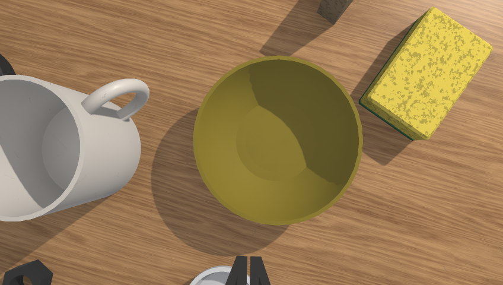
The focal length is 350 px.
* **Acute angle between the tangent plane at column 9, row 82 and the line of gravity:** 1°
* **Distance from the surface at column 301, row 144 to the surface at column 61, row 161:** 8.3 inches
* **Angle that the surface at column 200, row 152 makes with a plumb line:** 22°
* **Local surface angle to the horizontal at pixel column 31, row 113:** 90°
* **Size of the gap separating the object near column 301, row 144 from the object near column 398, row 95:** 0.7 inches
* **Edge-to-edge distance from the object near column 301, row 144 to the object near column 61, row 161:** 1.6 inches
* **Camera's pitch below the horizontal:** 88°
